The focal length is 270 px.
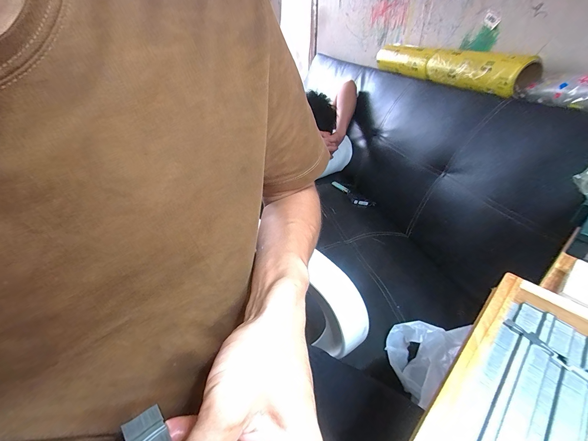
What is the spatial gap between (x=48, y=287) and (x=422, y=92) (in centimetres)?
110.2

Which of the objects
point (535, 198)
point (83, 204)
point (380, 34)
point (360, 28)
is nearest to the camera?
point (83, 204)

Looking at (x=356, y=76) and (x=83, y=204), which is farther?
(x=356, y=76)

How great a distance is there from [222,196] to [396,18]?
1434mm

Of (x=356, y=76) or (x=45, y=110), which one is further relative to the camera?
(x=356, y=76)

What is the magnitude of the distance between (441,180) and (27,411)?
35.57 inches

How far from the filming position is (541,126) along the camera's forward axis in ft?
2.052

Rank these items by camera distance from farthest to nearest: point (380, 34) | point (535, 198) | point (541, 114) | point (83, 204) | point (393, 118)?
point (380, 34), point (393, 118), point (541, 114), point (535, 198), point (83, 204)

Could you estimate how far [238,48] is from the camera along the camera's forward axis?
0.195m

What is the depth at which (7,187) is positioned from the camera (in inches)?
5.12

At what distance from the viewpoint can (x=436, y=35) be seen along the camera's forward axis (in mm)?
1025

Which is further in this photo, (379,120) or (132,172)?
(379,120)

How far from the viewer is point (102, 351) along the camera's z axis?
222 millimetres

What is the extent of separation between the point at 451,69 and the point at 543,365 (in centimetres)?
93.1

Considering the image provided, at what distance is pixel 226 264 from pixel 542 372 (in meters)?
0.250

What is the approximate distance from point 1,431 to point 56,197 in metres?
0.183

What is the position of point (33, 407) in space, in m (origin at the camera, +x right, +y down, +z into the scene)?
(-0.193, 0.139, 0.200)

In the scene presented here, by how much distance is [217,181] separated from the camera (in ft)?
0.727

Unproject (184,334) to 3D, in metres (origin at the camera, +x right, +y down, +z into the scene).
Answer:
(-0.105, 0.110, 0.259)

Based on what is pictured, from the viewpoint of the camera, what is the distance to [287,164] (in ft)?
0.964

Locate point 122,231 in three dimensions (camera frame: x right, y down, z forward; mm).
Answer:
(-115, 7, 181)

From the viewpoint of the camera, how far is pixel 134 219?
0.183 meters

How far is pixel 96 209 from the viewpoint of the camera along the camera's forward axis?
0.538 ft
